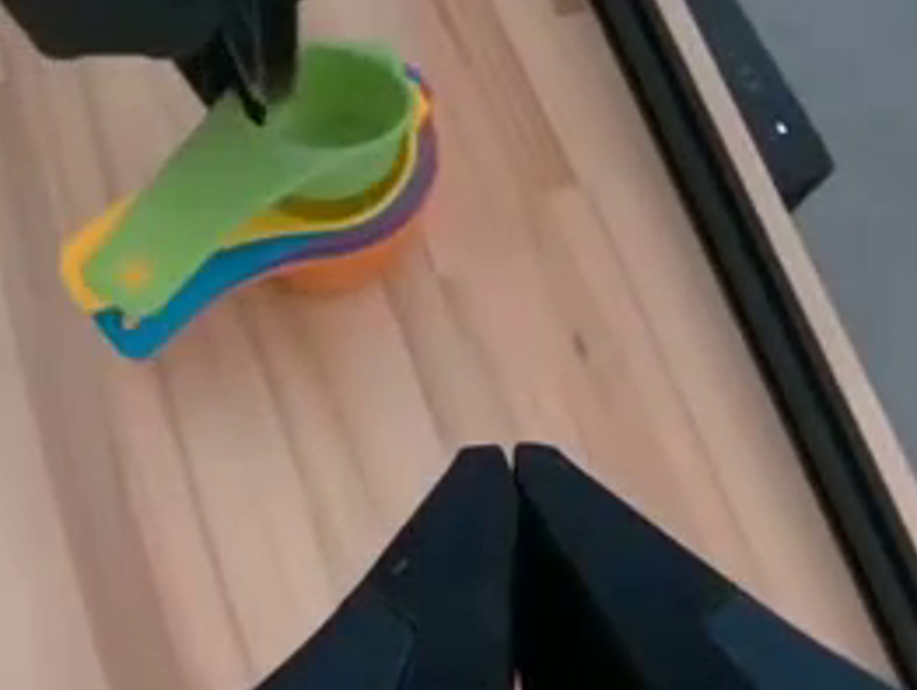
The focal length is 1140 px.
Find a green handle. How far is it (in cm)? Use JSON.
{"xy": [323, 148], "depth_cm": 40.0}
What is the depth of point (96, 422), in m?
0.44
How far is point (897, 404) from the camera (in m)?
1.35
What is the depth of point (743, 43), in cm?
93.4
